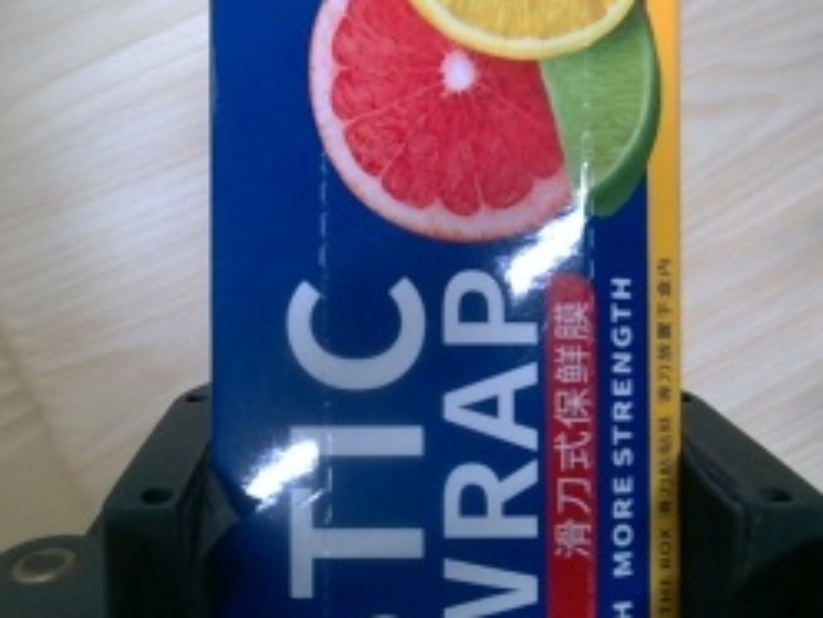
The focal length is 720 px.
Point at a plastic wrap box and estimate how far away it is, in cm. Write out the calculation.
Position in the image: (446, 387)
Edge pixels: (214, 385), (678, 385)
Size in pixels = 678 - 214 = 464 px
Physical size ≈ 5.2 cm
Depth = focal length * physical size / size in pixels = 720 * 5.2 / 464 = 8.1 cm
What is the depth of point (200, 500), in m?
0.08
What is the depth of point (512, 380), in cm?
8.0
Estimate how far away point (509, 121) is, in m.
0.08
